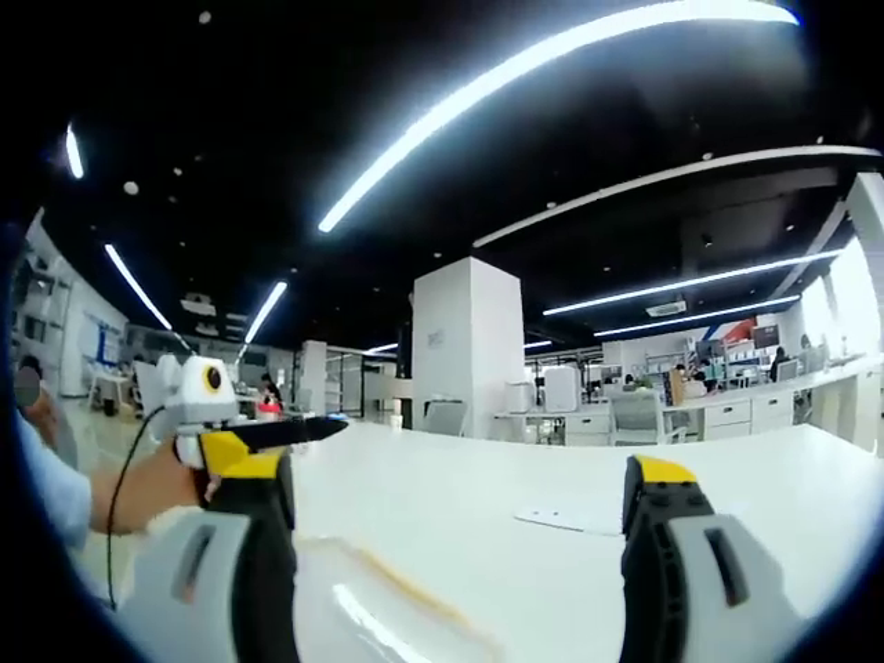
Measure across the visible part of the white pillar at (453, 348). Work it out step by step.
True size ≈ 147.4 cm
Edges: (413, 348), (522, 348)
Apparent size = 522 − 413 = 109 px
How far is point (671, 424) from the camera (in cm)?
164.5
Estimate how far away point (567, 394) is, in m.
2.481
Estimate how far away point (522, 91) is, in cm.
158.3
